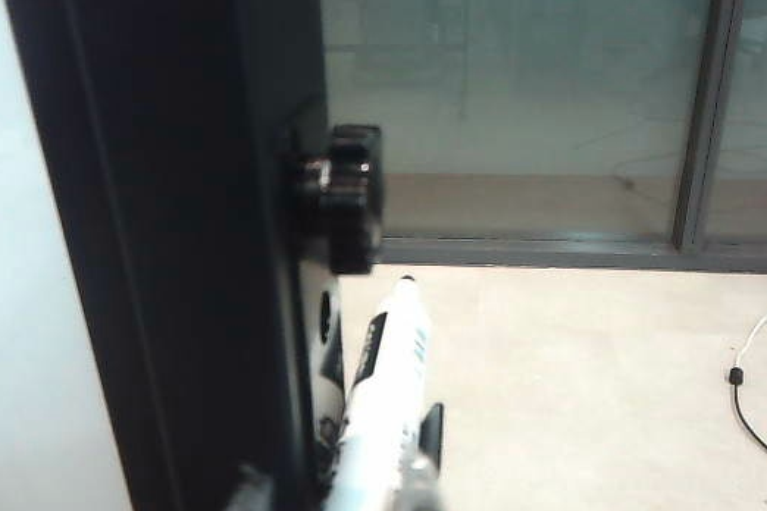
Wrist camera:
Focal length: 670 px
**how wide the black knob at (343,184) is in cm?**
Approximately 1.2 cm

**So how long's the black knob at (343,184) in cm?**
Approximately 2.2 cm

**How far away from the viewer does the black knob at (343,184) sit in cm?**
Approximately 9.3 cm

